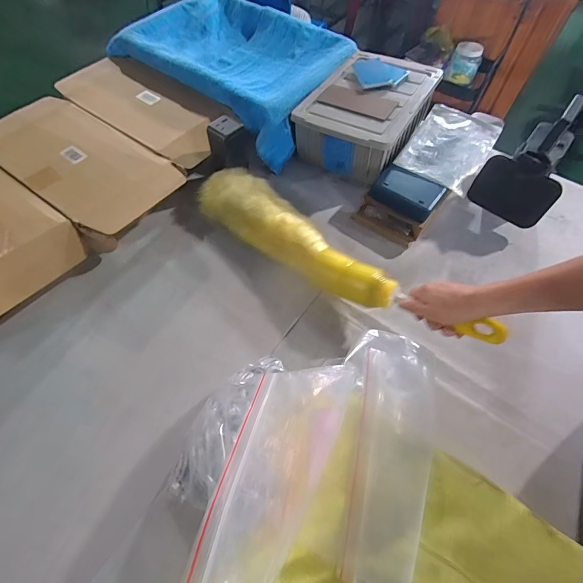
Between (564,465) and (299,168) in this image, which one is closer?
(564,465)

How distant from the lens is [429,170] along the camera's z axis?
2.194 feet

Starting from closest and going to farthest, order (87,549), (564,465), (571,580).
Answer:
(571,580) < (87,549) < (564,465)

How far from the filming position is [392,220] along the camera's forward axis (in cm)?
67.8

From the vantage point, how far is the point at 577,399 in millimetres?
539

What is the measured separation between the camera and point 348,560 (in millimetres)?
329

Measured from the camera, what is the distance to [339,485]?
0.36 m

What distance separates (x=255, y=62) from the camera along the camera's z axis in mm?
844

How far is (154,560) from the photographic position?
411 mm

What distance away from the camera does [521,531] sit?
0.34 metres

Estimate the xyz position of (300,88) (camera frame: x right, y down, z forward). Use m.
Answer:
(0.020, -0.432, 0.749)

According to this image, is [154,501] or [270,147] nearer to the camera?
[154,501]

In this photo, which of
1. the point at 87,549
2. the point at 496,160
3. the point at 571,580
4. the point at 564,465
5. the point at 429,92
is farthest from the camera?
the point at 429,92

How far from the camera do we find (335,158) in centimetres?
70.2

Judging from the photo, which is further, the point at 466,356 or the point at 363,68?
the point at 363,68

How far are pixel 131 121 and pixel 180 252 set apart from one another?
0.31m

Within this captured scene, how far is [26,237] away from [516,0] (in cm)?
175.9

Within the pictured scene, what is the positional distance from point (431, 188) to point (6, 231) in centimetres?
72.6

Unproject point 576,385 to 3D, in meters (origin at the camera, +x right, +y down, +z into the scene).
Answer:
(0.443, 0.146, 0.548)

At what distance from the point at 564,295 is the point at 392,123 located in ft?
1.44

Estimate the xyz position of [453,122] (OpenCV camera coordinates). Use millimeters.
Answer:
(334, -348, 727)

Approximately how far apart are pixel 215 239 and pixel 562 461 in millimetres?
631

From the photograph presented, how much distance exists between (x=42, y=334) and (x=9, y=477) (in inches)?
8.01
